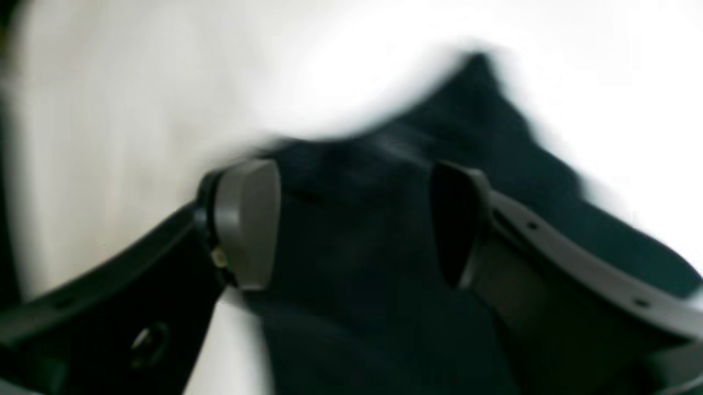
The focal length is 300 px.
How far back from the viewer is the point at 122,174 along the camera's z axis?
0.754ft

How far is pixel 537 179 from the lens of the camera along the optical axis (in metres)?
0.19

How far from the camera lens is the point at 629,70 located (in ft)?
0.76

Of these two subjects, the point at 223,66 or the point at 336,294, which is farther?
the point at 223,66

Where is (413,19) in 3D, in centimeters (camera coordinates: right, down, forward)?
(5.2, -15.0, 25.3)

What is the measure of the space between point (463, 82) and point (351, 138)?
0.10 m

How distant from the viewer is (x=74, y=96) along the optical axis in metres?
0.25

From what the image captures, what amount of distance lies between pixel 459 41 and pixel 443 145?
95mm

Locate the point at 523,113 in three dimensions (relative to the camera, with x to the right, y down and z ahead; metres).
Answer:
(0.128, -0.063, 0.224)

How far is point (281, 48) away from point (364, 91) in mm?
83

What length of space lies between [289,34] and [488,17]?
6.63 inches

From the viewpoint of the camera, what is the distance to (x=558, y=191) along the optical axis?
0.19m

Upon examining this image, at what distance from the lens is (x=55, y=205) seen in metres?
0.23

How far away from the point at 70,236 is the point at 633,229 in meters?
0.39

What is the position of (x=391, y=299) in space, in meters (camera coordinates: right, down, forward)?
(0.022, 0.056, 0.165)

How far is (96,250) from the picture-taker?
0.21 m

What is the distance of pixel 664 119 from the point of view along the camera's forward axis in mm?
219

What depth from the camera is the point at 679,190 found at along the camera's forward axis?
204mm

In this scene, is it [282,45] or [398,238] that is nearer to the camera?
[398,238]

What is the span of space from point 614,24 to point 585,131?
0.353ft

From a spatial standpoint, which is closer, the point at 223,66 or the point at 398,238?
the point at 398,238
